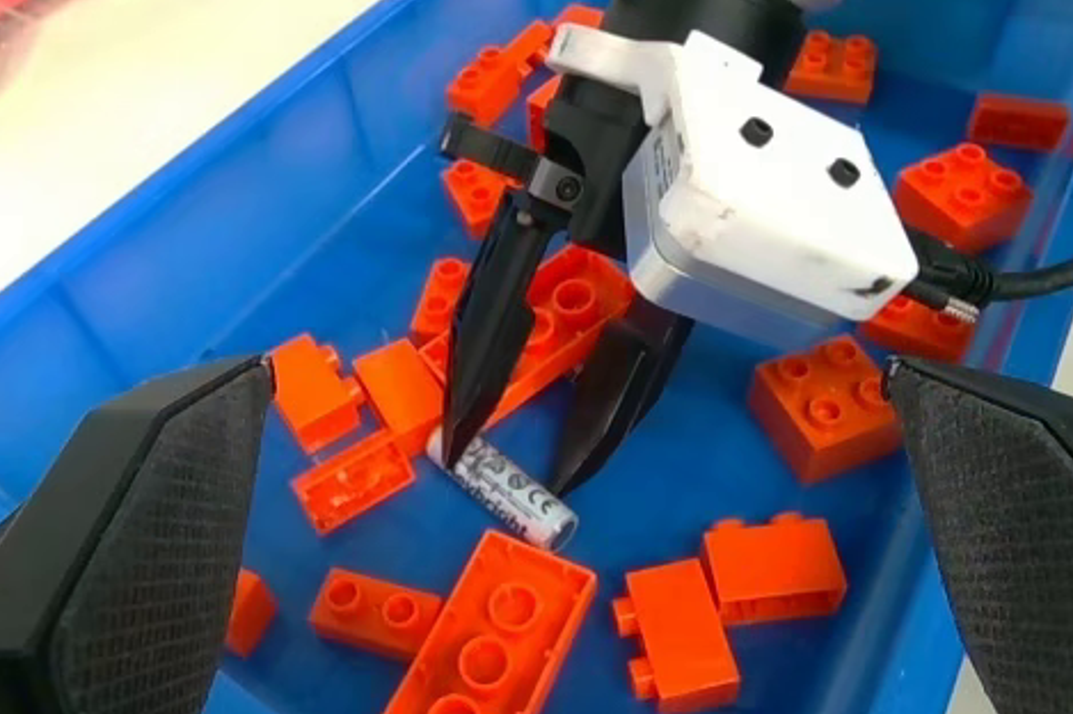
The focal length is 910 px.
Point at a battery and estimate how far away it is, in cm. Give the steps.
Position in the image: (486, 474)
Edge pixels: (461, 455), (566, 539)
Apparent size = √((566 - 461)² + (539 - 455)²) = 134 px
Actual size ≈ 3.5 cm
Distance = focal length × actual size / apparent size = 910 × 3.5 / 134 = 23.8 cm
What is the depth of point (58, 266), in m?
0.231
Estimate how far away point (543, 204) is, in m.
0.212
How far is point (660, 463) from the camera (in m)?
0.244
